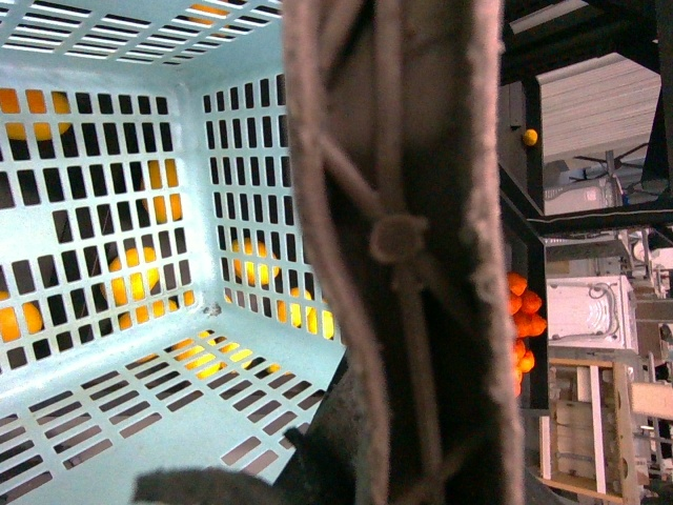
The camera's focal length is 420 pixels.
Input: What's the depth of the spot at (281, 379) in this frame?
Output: 0.346 metres
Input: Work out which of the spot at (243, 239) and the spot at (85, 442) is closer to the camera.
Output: the spot at (85, 442)
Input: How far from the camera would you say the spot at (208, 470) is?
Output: 0.067 metres
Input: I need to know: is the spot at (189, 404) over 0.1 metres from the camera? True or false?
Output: true
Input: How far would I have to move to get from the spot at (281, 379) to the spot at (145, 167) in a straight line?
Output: 0.193 metres
